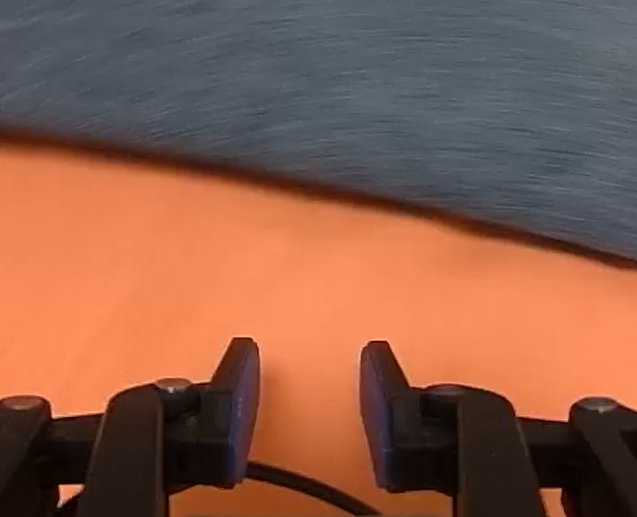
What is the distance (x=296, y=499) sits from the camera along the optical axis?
0.526ft

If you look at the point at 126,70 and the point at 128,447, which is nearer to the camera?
the point at 128,447

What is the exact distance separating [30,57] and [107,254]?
3.01 inches

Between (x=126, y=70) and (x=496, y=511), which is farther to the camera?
(x=126, y=70)

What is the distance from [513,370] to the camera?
17.7 centimetres

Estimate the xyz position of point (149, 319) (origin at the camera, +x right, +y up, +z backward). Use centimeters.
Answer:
(-4.9, -1.8, -19.5)

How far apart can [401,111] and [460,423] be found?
0.13 metres

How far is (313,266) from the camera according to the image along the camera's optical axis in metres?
0.20

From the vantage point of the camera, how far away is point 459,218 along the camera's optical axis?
7.70 inches

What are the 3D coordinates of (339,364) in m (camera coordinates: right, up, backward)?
(0.006, -0.028, -0.183)

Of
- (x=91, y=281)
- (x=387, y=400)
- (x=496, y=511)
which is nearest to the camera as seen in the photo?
(x=496, y=511)

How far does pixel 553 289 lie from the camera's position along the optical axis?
18.4 cm

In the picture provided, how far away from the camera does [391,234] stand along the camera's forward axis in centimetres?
19.6

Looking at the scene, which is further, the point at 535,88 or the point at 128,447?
the point at 535,88

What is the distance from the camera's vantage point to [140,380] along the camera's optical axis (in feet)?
0.62

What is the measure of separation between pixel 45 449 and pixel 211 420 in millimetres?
25

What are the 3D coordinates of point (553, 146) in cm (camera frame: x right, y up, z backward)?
(6.9, 3.2, -19.1)

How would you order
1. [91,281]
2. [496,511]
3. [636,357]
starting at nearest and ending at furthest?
[496,511] → [636,357] → [91,281]

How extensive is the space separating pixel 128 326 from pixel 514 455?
140 mm

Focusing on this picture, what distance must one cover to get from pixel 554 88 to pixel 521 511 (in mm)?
161

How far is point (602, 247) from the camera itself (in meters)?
0.18

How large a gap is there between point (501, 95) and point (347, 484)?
120mm

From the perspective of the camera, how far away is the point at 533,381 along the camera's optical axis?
0.17 m
